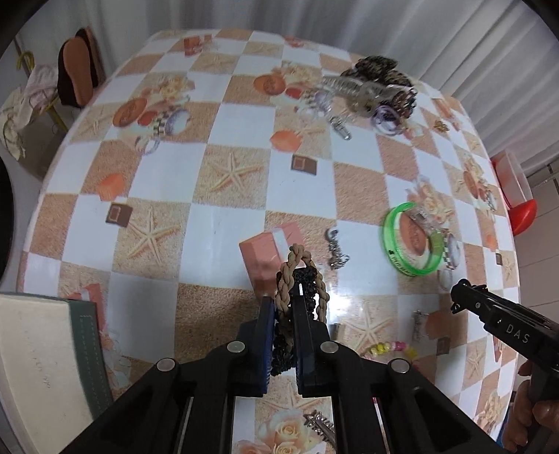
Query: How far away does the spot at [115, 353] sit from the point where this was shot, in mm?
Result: 124
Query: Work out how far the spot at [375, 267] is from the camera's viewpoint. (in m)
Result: 0.191
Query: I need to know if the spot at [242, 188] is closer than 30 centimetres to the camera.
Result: yes
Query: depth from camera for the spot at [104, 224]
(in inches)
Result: 6.1
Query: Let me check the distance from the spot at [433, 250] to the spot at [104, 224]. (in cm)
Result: 33.1
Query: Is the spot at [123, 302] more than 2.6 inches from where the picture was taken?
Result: yes
